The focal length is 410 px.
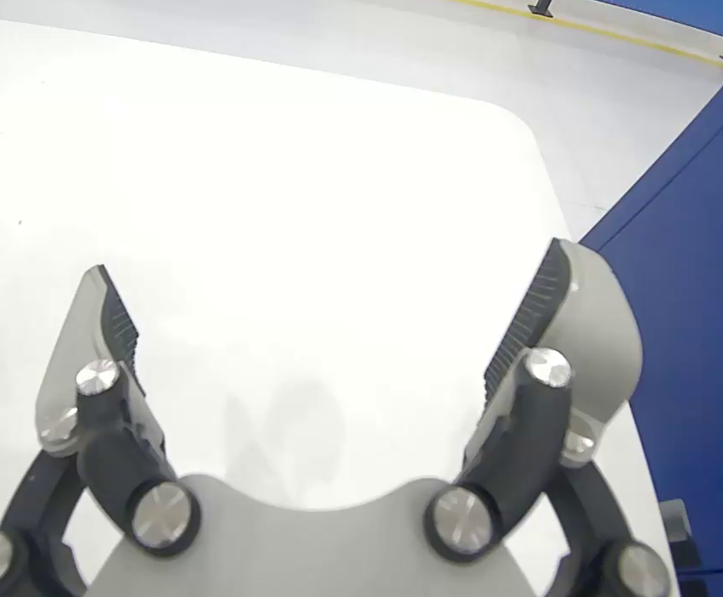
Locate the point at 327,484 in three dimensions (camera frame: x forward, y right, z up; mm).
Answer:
(203, -16, -89)

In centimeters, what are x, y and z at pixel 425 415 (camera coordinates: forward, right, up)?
(23.3, 3.5, -6.2)

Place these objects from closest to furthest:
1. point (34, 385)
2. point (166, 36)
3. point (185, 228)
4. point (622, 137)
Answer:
point (34, 385) < point (185, 228) < point (166, 36) < point (622, 137)

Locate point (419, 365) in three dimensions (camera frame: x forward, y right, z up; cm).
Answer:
(24.7, 3.4, -3.8)

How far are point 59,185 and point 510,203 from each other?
34.9 centimetres

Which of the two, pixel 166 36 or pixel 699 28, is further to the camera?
pixel 699 28

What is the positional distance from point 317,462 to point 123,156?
259 mm

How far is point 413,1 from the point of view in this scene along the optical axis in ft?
7.745

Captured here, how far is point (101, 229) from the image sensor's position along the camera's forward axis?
241 mm

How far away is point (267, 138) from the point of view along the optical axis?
1.050 feet

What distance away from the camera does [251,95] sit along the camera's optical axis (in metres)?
0.348

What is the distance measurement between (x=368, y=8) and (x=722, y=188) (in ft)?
8.182

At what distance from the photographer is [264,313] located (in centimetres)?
24.0

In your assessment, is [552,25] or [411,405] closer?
[411,405]

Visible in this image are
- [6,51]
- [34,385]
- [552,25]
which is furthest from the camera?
[552,25]

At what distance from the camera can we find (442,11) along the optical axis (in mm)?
2349

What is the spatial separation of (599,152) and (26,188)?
83.55 inches

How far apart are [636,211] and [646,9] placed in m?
3.287

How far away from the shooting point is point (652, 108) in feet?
7.102

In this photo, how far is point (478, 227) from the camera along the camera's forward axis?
0.317 metres

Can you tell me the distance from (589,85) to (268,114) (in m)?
2.442

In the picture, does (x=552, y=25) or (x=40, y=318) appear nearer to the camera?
(x=40, y=318)

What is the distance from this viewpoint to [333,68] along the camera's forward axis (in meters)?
1.781
